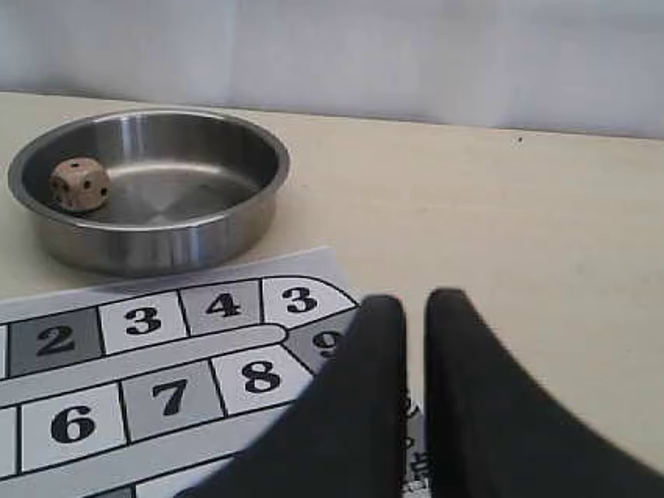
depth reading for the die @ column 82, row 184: 54 centimeters
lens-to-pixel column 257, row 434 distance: 39 centimeters
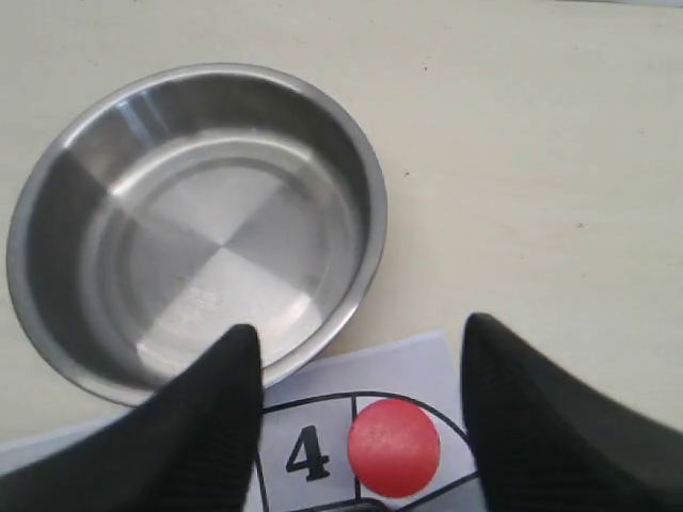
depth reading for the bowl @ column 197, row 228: 30 centimeters
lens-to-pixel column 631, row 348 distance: 25 centimeters
